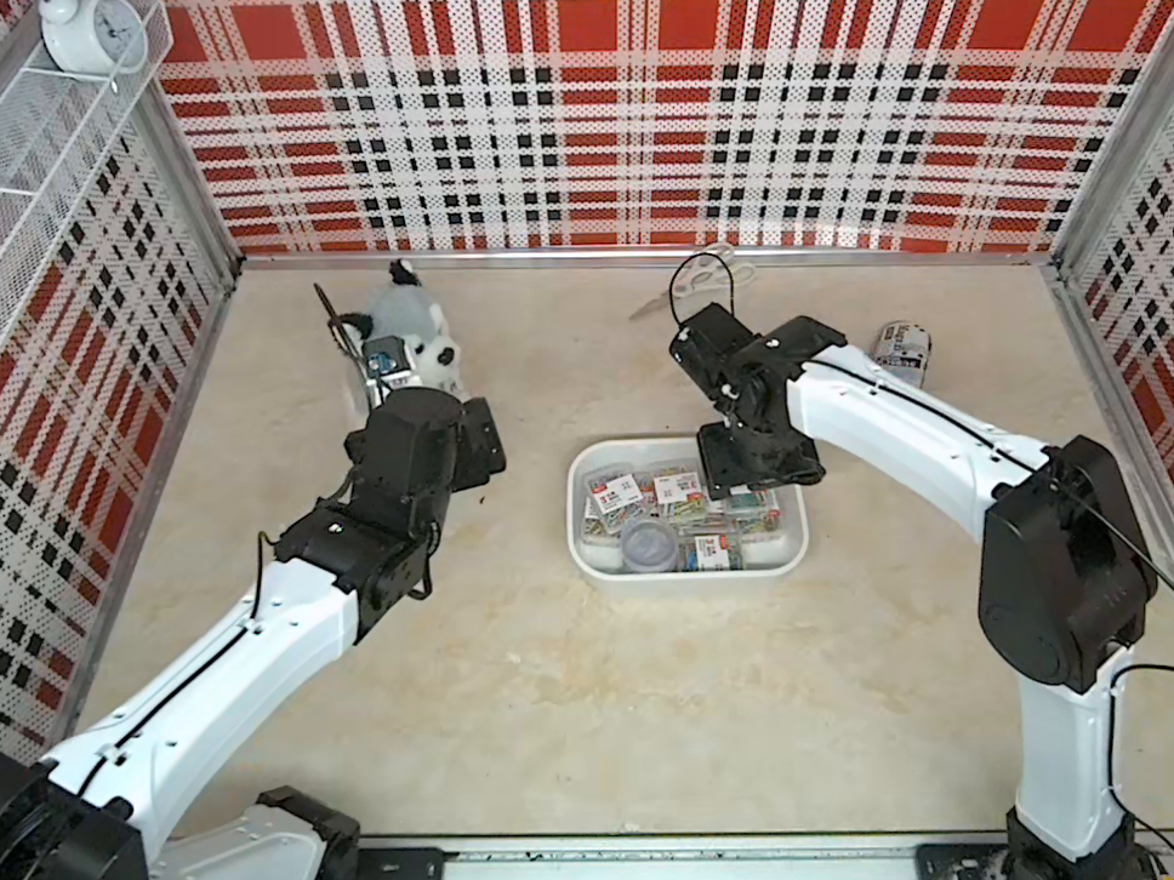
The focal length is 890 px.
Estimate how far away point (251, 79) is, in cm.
105.8
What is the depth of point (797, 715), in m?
0.856
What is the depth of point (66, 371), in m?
0.924
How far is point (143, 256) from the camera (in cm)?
107.7
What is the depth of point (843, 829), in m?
0.798
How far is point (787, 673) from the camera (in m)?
0.876
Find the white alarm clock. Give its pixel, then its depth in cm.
(86, 29), 81.1 cm
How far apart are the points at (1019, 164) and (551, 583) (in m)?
0.812
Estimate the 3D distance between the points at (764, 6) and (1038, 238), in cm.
55.3
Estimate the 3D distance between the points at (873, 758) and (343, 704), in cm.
50.5
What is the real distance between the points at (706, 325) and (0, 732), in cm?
74.5
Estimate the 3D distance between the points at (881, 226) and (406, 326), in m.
0.714
